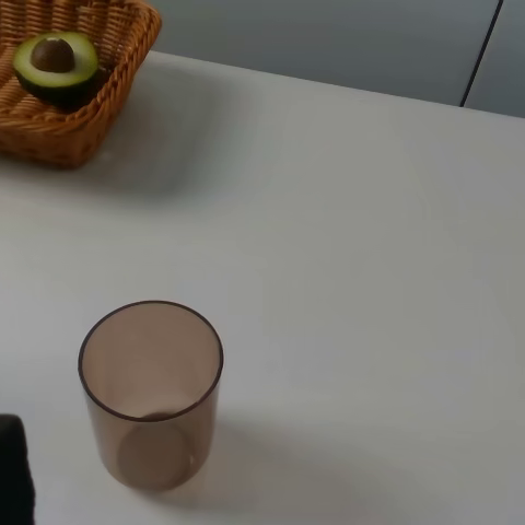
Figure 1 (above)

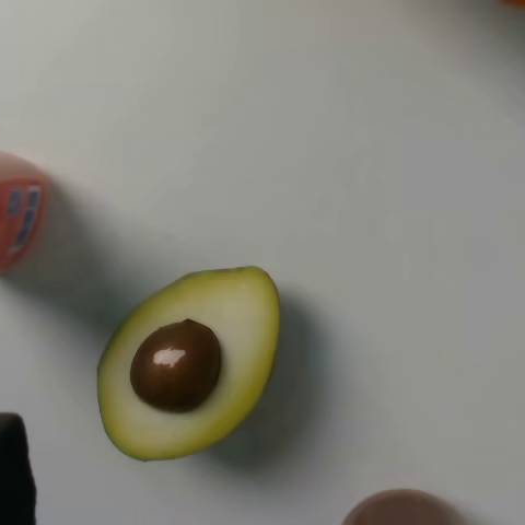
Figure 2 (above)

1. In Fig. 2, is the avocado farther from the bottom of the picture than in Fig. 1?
no
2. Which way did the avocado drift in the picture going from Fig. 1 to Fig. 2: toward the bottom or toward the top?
toward the bottom
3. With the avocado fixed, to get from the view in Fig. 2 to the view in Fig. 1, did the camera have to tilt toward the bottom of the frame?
yes
